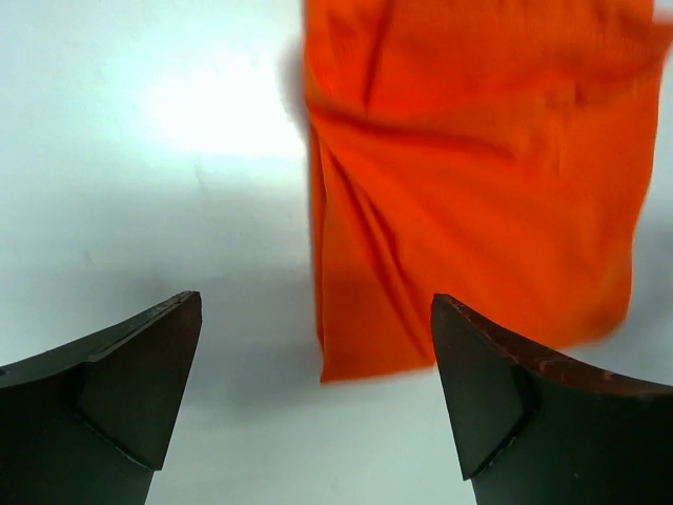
* **the spot at pixel (357, 438) depth beyond the spot at pixel (105, 47):** 7 centimetres.
* **the spot at pixel (245, 444) vs the spot at pixel (120, 383) closest:** The spot at pixel (120, 383).
* **the spot at pixel (208, 396) depth estimate:** 22 centimetres.
* **straight-line distance the spot at pixel (105, 47) to the spot at pixel (120, 383):** 15 centimetres.
* **line length the spot at pixel (363, 390) to the spot at pixel (245, 444):** 7 centimetres.
* **measured distance the spot at pixel (208, 396) to the spot at pixel (357, 438):** 9 centimetres.
* **depth to the spot at pixel (363, 390):** 24 centimetres.
